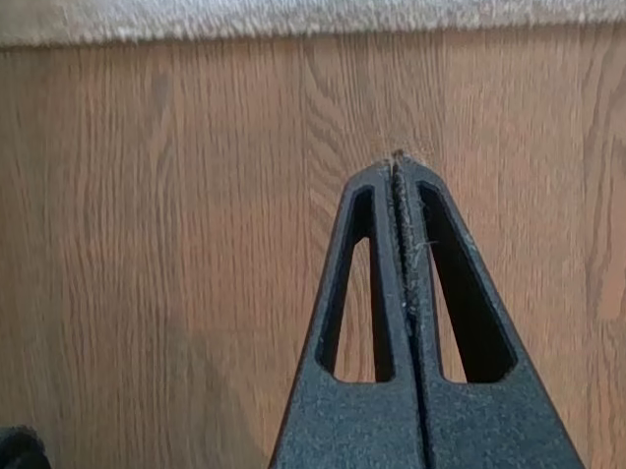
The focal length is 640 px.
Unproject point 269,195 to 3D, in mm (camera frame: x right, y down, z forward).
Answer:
(-40, -36, 585)

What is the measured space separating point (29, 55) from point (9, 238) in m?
0.17

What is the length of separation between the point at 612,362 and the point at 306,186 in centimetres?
32.0

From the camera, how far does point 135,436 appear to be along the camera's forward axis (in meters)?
0.61

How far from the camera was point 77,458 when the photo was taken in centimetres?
61.6

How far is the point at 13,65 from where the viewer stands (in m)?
0.59

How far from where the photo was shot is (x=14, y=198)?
1.985 feet

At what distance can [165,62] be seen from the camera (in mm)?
584

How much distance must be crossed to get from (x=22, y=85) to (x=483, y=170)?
43.4 centimetres

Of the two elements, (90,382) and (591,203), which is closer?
(591,203)

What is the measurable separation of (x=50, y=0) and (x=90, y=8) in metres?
0.04

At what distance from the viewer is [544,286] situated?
1.853 feet

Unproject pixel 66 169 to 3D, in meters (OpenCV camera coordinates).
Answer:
(-0.230, -0.061, 0.599)

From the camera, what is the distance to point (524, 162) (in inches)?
22.07

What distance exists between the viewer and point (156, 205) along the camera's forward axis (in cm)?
59.5

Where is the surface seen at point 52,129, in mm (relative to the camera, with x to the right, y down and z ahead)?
(-243, -98, 597)

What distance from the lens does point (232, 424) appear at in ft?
1.97

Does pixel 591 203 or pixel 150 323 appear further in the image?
pixel 150 323

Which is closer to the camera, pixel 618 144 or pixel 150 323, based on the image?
pixel 618 144

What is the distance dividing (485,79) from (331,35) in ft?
0.48

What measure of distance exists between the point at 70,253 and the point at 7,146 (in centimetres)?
11.6
